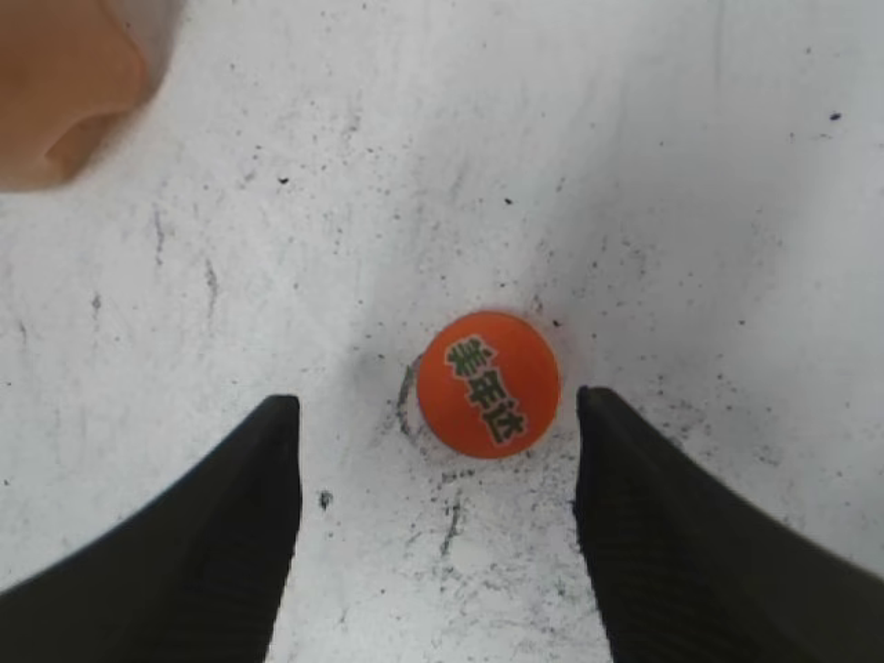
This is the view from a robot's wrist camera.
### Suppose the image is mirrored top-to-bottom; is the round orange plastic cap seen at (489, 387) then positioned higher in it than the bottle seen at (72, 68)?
yes

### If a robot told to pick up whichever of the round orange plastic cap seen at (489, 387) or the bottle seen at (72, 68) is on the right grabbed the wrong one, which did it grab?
the bottle

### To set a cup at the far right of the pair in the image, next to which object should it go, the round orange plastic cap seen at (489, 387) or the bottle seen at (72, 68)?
the round orange plastic cap

